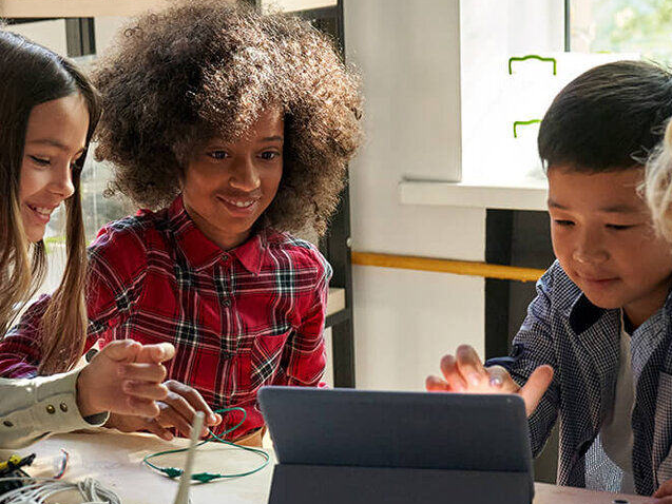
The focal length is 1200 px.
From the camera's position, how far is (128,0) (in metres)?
2.10

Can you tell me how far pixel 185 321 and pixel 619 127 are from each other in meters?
0.73

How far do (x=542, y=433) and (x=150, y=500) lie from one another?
54 cm

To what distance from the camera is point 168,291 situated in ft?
5.81

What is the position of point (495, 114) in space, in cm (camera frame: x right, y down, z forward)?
(32, -28, 244)

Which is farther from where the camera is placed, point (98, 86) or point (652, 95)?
point (98, 86)

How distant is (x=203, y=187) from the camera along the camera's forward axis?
68.8 inches

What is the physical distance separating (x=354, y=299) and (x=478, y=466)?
1.47 meters

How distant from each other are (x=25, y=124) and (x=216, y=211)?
357mm

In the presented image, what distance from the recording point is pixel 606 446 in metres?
1.47

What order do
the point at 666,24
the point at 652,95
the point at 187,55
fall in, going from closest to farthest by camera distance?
the point at 652,95
the point at 187,55
the point at 666,24

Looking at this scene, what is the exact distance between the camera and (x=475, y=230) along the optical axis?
236cm

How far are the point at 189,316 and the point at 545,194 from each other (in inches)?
30.9

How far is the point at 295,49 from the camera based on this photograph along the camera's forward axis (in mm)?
1839

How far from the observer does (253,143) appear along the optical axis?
5.73 ft

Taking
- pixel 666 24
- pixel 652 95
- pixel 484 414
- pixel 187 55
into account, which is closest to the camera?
pixel 484 414

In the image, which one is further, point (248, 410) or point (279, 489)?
point (248, 410)

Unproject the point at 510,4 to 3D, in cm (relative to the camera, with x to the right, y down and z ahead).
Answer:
(35, -49, 241)

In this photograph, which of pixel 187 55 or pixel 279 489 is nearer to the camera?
pixel 279 489

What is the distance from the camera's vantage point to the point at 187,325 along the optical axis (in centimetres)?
178

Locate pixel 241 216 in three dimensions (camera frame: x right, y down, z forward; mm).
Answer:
(-138, -51, 1756)

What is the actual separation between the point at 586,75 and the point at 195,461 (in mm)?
643

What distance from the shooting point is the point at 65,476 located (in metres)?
1.22
